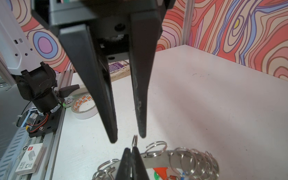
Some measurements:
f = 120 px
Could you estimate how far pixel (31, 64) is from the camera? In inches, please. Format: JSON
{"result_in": 10.2}
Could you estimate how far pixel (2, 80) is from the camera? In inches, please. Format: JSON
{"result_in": 20.6}
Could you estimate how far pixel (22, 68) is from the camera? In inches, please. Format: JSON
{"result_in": 9.7}
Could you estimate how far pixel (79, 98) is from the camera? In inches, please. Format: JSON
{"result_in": 15.0}
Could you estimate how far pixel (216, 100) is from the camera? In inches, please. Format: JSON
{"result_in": 14.9}
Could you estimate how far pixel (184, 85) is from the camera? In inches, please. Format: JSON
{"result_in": 17.4}
